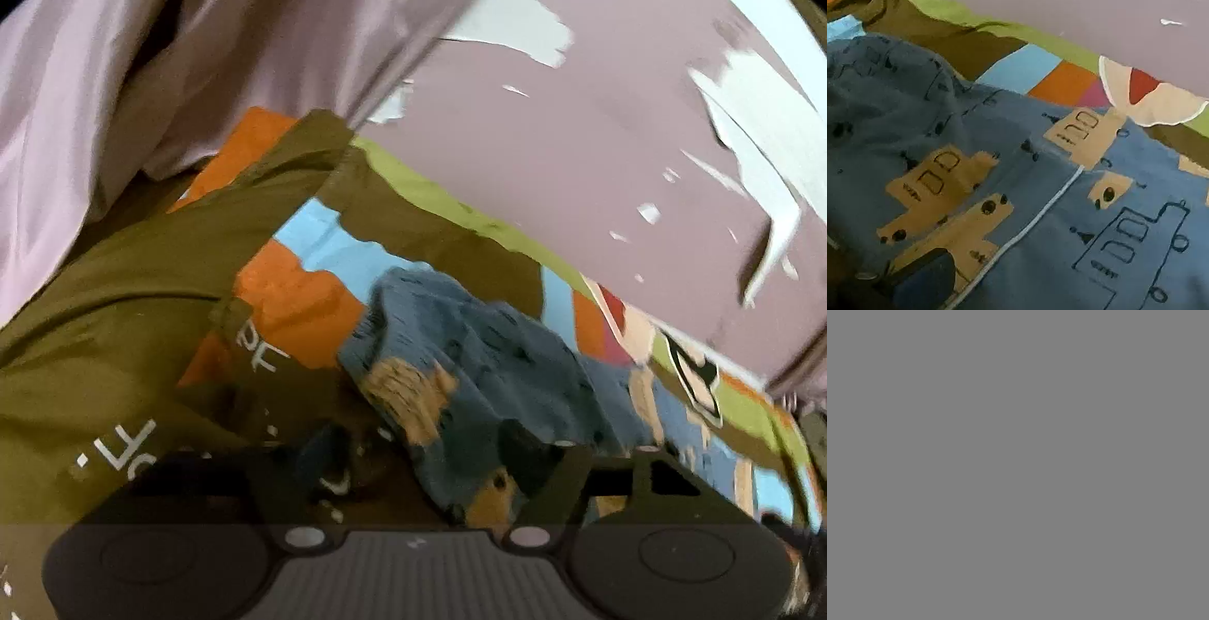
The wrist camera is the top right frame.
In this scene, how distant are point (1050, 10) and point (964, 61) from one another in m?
0.173

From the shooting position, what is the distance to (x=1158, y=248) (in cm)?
20.2

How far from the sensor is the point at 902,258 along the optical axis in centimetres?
19.2

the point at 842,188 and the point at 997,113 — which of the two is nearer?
the point at 842,188

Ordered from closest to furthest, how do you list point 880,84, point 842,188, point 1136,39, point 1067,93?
1. point 842,188
2. point 880,84
3. point 1067,93
4. point 1136,39

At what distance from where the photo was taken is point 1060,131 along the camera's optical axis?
296mm

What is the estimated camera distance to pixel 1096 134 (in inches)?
11.81

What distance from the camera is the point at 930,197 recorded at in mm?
231

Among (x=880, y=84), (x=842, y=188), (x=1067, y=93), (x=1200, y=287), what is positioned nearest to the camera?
(x=1200, y=287)

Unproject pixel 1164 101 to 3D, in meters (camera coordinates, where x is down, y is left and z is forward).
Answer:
(-0.052, -0.139, 0.377)

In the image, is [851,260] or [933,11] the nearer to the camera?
[851,260]

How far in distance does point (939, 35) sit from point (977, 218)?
290 millimetres

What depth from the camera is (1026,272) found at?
186 mm

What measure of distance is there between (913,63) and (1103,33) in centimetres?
26.6

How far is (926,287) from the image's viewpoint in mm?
113

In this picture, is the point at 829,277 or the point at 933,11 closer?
the point at 829,277

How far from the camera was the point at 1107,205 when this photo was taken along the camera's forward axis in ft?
0.733

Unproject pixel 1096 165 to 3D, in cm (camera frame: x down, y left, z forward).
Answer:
(0.7, -5.1, 26.9)

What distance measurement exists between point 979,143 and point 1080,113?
0.088 meters

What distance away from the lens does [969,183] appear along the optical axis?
0.794ft

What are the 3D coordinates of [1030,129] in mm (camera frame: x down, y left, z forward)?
(-18, -9, 291)

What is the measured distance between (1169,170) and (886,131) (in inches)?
7.48

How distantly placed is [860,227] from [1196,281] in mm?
173
